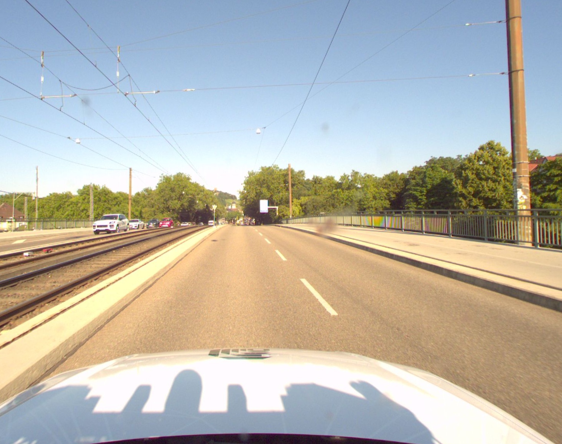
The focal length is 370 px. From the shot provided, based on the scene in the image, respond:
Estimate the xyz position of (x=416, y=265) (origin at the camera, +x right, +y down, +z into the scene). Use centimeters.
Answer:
(347, 110, 1042)

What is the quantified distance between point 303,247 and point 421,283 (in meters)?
7.12

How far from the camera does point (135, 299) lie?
618cm

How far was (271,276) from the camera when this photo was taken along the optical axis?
337 inches

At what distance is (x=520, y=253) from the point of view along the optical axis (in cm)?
1112

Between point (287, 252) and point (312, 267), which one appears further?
point (287, 252)

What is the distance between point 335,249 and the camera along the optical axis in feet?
47.5

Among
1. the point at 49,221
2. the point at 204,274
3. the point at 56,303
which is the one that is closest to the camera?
the point at 56,303

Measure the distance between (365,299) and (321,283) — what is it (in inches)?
56.7

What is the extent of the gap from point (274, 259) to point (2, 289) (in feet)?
22.7

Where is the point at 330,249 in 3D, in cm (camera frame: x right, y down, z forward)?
(176, 99, 1456)

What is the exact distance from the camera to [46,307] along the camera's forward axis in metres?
5.48

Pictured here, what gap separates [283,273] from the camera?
9.02m

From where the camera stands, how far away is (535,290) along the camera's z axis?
6675mm

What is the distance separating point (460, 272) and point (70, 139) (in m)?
29.2

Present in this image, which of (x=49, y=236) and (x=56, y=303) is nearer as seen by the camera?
(x=56, y=303)

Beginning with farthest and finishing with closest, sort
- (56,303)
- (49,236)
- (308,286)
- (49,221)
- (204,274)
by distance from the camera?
(49,221)
(49,236)
(204,274)
(308,286)
(56,303)

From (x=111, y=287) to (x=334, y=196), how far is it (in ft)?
244

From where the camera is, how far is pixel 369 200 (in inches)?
3076

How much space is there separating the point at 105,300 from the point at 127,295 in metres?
0.48

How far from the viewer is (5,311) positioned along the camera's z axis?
538 centimetres

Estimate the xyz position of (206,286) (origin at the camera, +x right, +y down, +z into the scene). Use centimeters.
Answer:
(-153, 126, 738)
